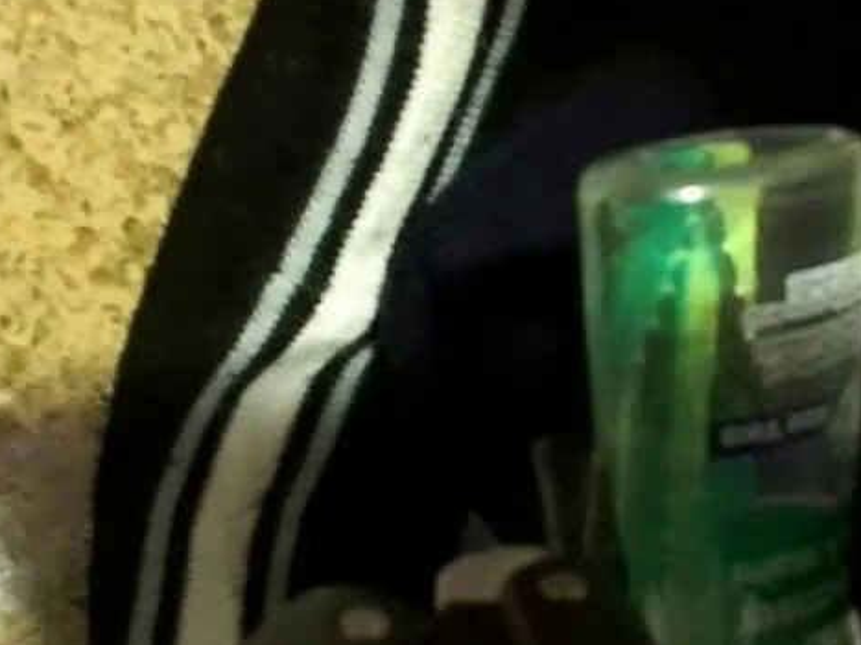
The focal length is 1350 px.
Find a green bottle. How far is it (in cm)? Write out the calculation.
Pixel: (734, 369)
Endpoints: (592, 469), (856, 469)
Size in pixels = 856 − 592 = 264 px
Physical size ≈ 3.1 cm
Depth = focal length × physical size / size in pixels = 1350 × 3.1 / 264 = 15.9 cm
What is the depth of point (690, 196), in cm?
14.3
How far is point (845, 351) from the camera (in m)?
0.154
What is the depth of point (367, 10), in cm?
25.3
